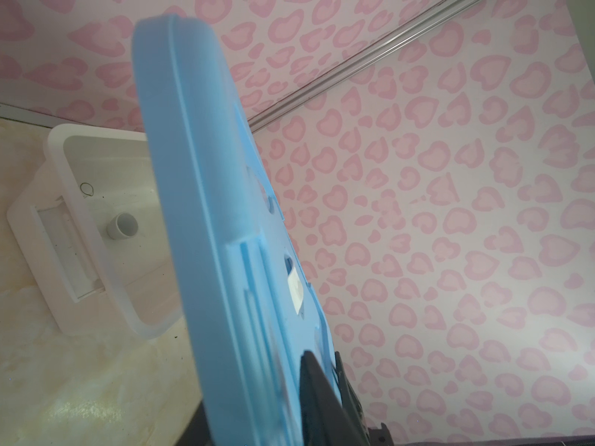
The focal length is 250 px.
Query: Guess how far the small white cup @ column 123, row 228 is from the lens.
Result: 41.0 centimetres
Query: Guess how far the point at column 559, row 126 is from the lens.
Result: 64.0 centimetres
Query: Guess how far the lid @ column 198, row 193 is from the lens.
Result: 6.1 centimetres
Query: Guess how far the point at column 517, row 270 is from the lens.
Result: 68.6 centimetres
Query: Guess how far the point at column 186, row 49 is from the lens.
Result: 6.4 centimetres
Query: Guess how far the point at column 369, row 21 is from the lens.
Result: 57.4 centimetres
